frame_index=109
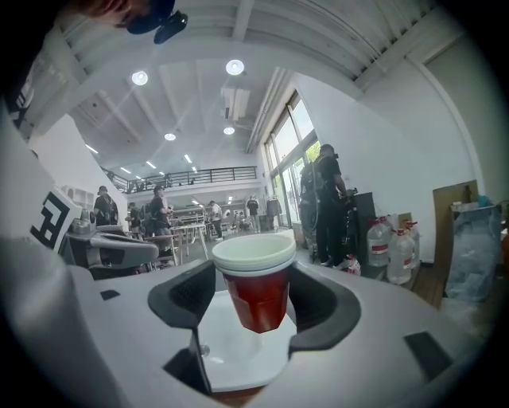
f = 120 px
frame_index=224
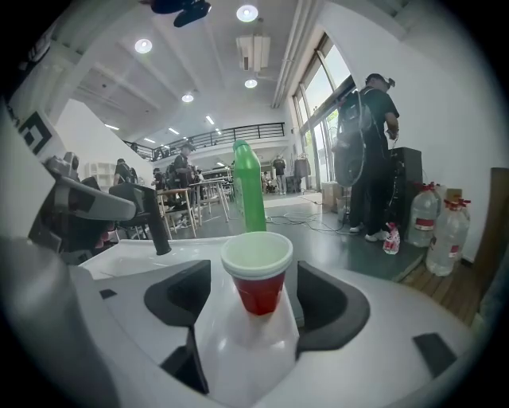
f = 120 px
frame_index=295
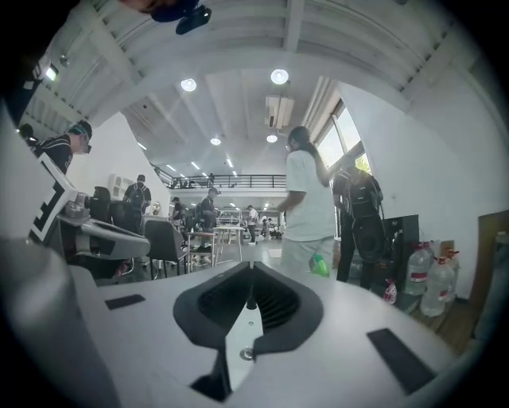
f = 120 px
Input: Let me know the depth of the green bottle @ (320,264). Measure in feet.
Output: 1.3 feet.
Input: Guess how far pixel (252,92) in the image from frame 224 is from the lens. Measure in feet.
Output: 14.5 feet.
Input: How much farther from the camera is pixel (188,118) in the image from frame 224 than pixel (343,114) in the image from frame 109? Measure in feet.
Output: 11.6 feet.
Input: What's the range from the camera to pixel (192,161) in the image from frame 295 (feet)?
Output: 23.7 feet.
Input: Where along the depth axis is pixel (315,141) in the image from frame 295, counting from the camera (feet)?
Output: 14.9 feet.
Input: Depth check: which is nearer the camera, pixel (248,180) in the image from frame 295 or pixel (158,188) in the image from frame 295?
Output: Pixel (158,188) in the image from frame 295.
